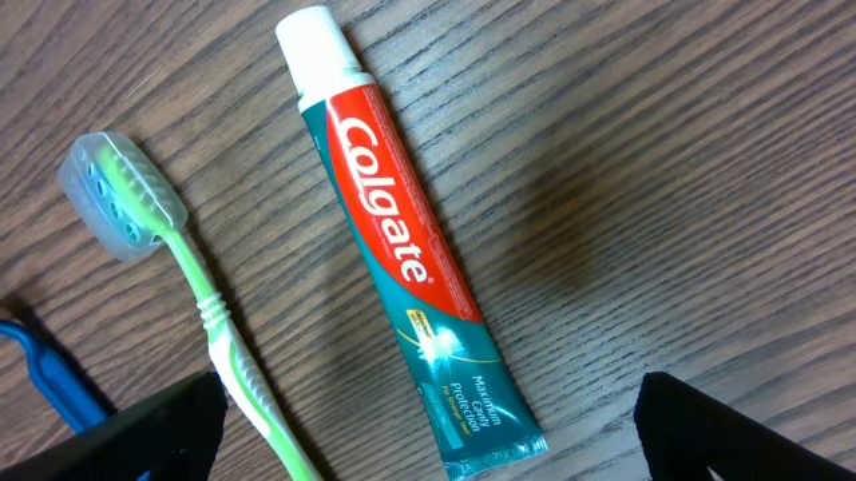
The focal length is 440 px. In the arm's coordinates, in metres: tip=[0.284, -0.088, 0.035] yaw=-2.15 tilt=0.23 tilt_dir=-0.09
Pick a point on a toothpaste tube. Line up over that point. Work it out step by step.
Toothpaste tube: at (408, 254)
Spot straight below the gripper: (435, 337)
Error right in the image: about -0.008 m
Error up in the image: about 0.025 m
Image right, in the arm's axes = (cos(yaw), sin(yaw)) = (cos(-2.15), sin(-2.15)) = (-0.547, -0.837)
Image up, in the arm's axes = (-sin(yaw), cos(yaw)) = (0.837, -0.547)
Move = error right * image right + error up * image up = -0.008 * (-0.547, -0.837) + 0.025 * (0.837, -0.547) = (0.025, -0.007) m
Goal = tip + move = (0.284, -0.088) + (0.025, -0.007) = (0.309, -0.095) m
Distance to move = sqrt(0.025^2 + (-0.007)^2) = 0.026 m
Lined up before the move (within 0.02 m)? 0.026 >= 0.02, so no
